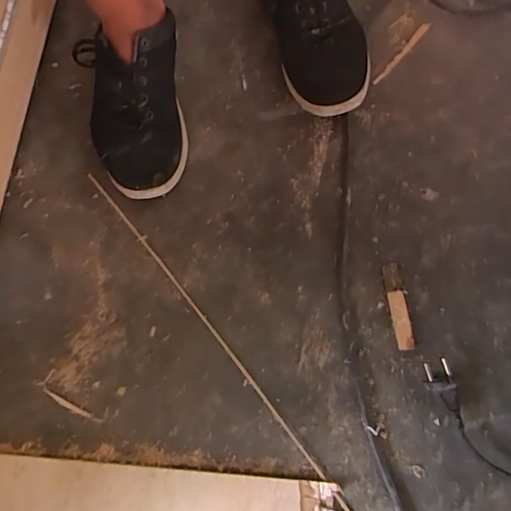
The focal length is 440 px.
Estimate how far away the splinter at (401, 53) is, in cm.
57.3
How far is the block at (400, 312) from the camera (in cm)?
47.7
